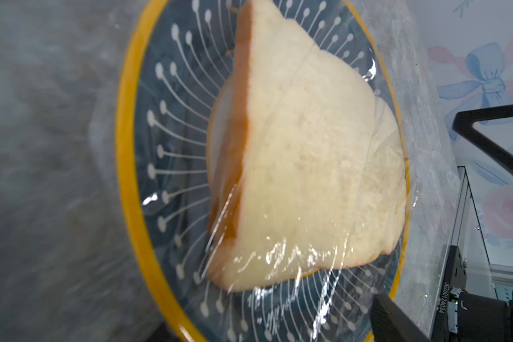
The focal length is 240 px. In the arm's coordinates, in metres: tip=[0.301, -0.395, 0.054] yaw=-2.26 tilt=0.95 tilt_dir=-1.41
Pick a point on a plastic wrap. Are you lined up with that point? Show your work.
Plastic wrap: pixel (285, 256)
Spot straight below the gripper: (237, 282)
Gap right in the picture ≈ -0.005 m, ignoring height (the point only appears right of the landing spot because of the viewpoint)
Gap up in the picture ≈ 0.018 m
Picture right, in the arm's axes = (cos(yaw), sin(yaw)) = (cos(-2.26), sin(-2.26)) = (-0.636, -0.772)
Picture up, in the arm's axes = (-sin(yaw), cos(yaw)) = (0.772, -0.636)
Move = gap right · picture right + gap up · picture up = -0.005 · (-0.636, -0.772) + 0.018 · (0.772, -0.636) = (0.017, -0.008) m
New position = tip + move = (0.301, -0.395) + (0.017, -0.008) = (0.318, -0.403) m
Distance to move = √(0.017² + (-0.008)²) = 0.019 m
Lined up (within 0.02 m)? 0.019 < 0.02, so yes
